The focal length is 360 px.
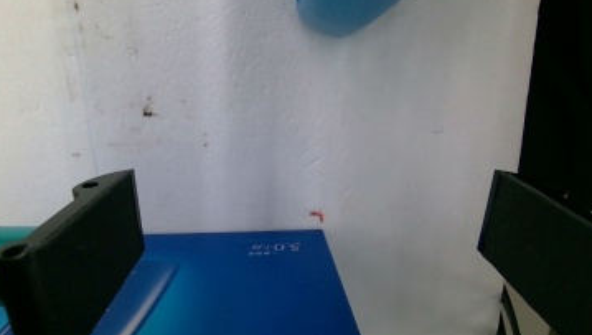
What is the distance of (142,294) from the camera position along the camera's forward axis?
174 millimetres

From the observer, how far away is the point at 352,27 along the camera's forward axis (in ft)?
0.64

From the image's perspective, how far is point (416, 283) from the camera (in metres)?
0.27

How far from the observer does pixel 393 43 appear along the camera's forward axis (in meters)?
0.23

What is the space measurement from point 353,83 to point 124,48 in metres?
0.15

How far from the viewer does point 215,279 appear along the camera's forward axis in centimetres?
19.0

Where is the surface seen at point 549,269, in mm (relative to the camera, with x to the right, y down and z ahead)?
(55, 22, 79)

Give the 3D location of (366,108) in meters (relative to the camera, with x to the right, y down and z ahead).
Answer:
(0.047, -0.040, 0.242)

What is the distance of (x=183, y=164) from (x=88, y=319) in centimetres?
17.4

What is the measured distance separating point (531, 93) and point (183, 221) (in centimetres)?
29.2

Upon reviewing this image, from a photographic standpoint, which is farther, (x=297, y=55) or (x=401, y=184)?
(x=401, y=184)

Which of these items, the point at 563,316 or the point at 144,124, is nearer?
the point at 563,316

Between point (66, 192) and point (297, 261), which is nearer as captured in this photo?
point (297, 261)

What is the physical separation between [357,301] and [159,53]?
0.22 metres

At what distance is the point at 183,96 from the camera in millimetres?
230

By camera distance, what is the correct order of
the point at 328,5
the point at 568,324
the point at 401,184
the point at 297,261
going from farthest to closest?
the point at 401,184 → the point at 297,261 → the point at 328,5 → the point at 568,324

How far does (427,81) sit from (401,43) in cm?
3.1

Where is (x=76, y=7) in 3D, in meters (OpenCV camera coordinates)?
(-0.135, -0.099, 0.213)

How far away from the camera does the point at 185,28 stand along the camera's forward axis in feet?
0.73

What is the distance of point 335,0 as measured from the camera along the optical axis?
159mm

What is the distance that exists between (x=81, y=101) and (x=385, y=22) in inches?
7.96

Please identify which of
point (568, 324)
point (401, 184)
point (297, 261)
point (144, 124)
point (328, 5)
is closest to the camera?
point (568, 324)

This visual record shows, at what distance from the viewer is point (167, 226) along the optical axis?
0.806ft
